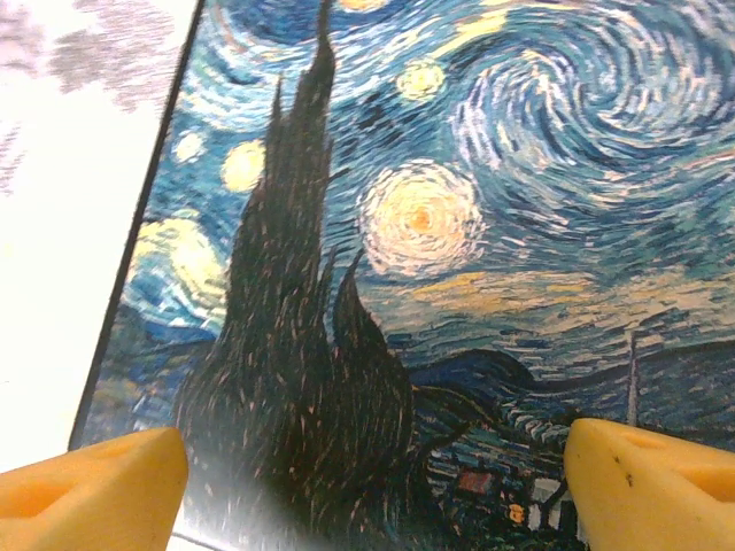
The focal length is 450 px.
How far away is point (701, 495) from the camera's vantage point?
62 millimetres

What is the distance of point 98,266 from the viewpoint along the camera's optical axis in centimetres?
24.2

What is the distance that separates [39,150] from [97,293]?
0.354ft

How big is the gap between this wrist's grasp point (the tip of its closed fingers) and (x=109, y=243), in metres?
0.215

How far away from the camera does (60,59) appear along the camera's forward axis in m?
0.284

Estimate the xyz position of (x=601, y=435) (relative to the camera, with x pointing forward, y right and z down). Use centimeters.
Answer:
(8.1, 4.2, 2.9)

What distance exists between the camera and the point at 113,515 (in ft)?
0.225

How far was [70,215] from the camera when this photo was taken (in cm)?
25.5

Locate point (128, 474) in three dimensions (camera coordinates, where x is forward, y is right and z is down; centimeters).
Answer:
(7.3, -4.0, 3.3)

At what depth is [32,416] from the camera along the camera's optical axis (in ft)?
0.767

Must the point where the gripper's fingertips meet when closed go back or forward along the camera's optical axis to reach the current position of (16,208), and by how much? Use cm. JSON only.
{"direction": "forward", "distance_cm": 17.4}

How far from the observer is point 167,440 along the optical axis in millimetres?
88

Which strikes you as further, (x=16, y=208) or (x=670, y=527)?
(x=16, y=208)

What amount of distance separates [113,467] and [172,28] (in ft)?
0.892

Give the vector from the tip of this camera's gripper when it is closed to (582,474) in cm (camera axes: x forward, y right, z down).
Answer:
(-0.6, 4.0, 0.4)

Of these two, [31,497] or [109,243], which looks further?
[109,243]

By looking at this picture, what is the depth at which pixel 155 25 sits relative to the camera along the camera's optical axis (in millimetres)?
268

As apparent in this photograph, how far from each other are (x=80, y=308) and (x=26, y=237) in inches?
2.52

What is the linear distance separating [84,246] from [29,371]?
0.241 feet

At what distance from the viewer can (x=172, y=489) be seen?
0.089 metres

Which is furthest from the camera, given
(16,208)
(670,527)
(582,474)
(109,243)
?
(16,208)

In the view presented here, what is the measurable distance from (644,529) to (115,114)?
0.998 feet

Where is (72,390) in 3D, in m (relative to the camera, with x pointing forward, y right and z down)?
(0.230, -0.155, 0.060)

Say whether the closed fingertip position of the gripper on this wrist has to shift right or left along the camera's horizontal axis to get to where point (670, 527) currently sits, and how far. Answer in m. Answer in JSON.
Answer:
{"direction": "right", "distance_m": 0.041}

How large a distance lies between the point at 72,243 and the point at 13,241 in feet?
0.150

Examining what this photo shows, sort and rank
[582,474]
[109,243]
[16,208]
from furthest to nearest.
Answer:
[16,208] > [109,243] > [582,474]
